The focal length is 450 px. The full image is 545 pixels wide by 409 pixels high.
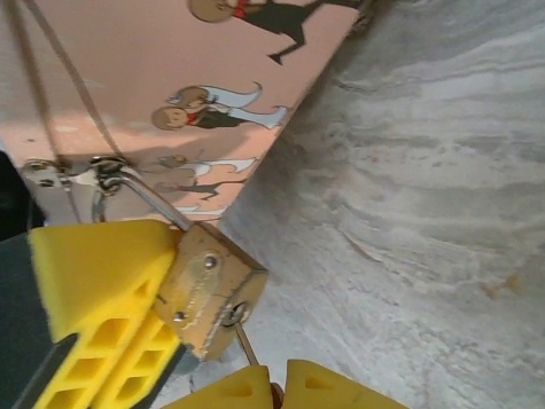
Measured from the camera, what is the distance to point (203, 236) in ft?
0.406

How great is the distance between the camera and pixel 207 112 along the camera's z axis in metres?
0.139

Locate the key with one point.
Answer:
(244, 345)

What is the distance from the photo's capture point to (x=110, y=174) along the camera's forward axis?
0.152 m

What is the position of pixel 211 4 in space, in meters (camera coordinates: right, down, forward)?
(-0.013, -0.045, 0.100)

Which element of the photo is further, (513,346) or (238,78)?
(238,78)

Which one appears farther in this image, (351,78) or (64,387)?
(351,78)

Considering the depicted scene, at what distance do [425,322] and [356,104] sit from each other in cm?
7.2

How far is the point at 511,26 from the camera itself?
9.2 cm

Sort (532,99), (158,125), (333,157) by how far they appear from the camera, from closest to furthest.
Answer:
1. (532,99)
2. (158,125)
3. (333,157)

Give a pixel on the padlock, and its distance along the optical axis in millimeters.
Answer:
[210,293], 118 millimeters

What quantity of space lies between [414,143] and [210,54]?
0.060m

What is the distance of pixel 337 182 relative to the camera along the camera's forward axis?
167 millimetres

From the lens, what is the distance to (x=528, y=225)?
0.095m

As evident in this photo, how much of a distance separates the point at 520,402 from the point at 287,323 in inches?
5.74

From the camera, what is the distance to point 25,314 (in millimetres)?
119

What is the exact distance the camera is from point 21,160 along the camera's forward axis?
13.9 cm

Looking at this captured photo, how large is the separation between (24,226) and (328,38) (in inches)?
5.82

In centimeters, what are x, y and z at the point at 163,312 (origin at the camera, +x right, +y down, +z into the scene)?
(-3.1, 3.0, 12.6)
